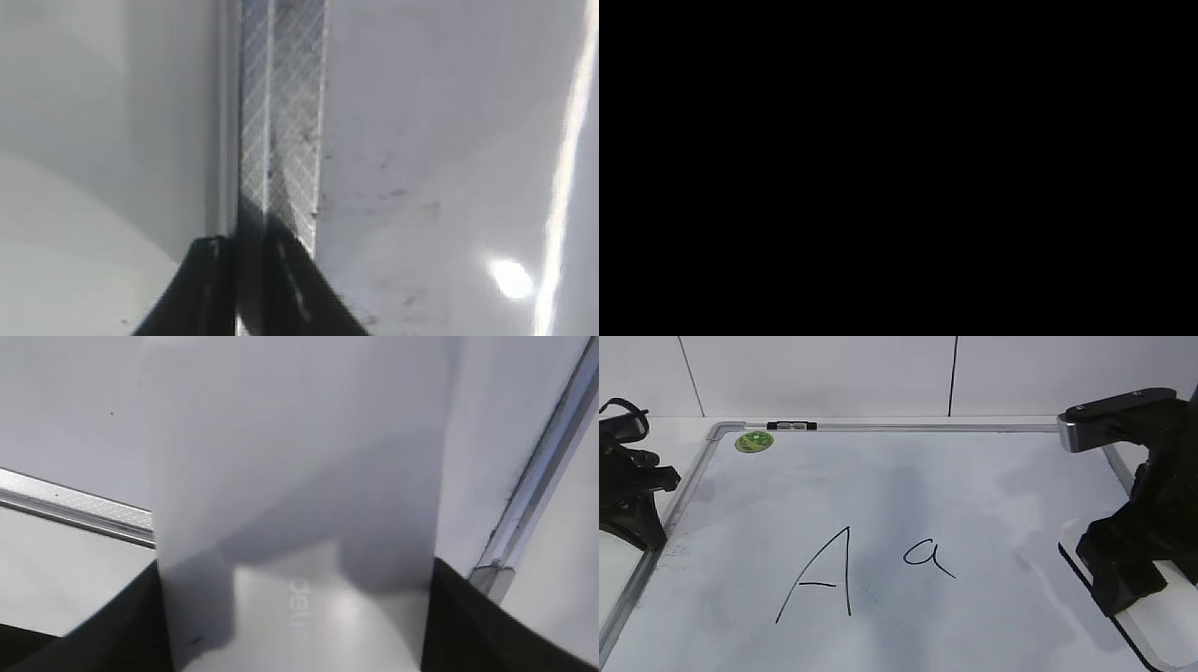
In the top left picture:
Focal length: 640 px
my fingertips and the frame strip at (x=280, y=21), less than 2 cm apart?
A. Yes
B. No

B

